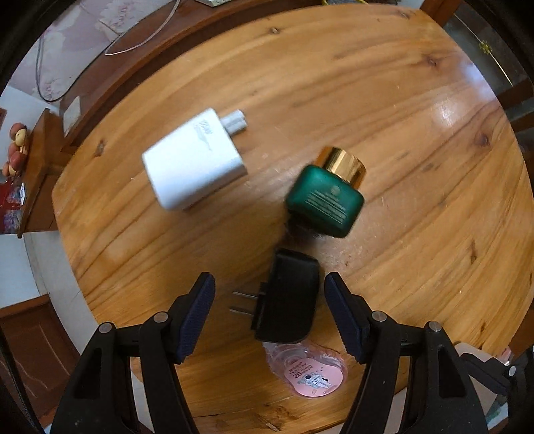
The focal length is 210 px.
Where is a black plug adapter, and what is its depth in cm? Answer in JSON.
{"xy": [287, 297], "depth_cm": 10.8}
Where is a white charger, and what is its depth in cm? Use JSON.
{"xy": [194, 160], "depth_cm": 10.8}
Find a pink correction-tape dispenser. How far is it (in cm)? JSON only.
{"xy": [309, 374], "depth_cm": 11.5}
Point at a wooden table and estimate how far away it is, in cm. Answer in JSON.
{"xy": [417, 167], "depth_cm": 12.6}
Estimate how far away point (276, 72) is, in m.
0.131
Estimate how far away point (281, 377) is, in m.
0.119
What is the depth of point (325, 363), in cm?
11.6
